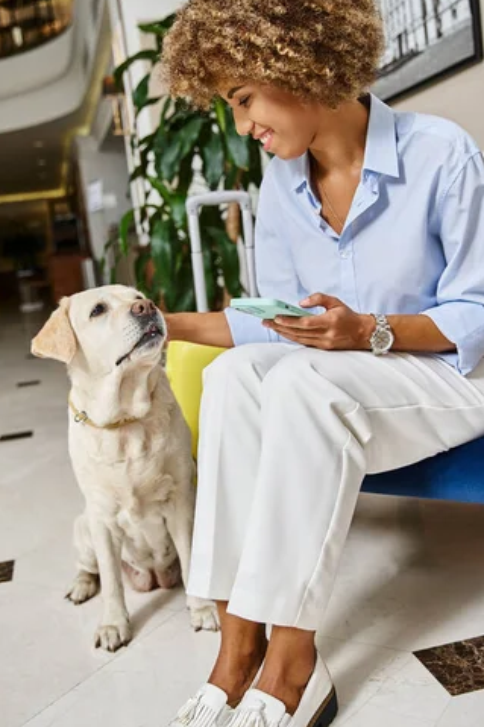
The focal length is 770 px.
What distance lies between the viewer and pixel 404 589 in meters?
1.88

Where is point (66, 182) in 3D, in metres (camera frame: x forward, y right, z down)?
(23.24, -5.33, -5.47)

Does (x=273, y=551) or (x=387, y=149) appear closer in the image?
(x=273, y=551)

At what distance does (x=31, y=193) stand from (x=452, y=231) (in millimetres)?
24957

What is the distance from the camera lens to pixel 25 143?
15.5m

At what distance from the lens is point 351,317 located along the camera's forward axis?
54.0 inches

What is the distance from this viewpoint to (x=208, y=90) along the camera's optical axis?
1563 mm

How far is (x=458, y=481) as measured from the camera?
150 cm

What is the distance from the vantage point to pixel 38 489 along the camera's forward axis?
3103 mm

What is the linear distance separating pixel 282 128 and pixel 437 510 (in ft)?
4.49

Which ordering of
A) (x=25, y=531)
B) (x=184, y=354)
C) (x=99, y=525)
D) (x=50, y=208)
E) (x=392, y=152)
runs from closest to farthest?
(x=392, y=152)
(x=99, y=525)
(x=184, y=354)
(x=25, y=531)
(x=50, y=208)

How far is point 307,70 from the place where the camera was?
1.42 meters

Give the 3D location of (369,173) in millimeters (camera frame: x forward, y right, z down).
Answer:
(1504, 251, -373)

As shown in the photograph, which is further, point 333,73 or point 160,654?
point 160,654

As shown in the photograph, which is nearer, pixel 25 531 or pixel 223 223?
pixel 25 531

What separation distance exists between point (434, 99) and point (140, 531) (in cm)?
196

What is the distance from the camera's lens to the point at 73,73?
1311 centimetres

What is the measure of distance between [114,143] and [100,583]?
1285 centimetres

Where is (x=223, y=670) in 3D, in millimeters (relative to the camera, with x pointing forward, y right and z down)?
(1350, -32, 533)

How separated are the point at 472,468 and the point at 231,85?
0.88m

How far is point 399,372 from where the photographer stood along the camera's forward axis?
4.54 ft

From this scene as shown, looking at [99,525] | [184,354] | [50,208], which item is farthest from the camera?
[50,208]

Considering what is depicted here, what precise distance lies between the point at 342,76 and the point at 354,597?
46.9 inches
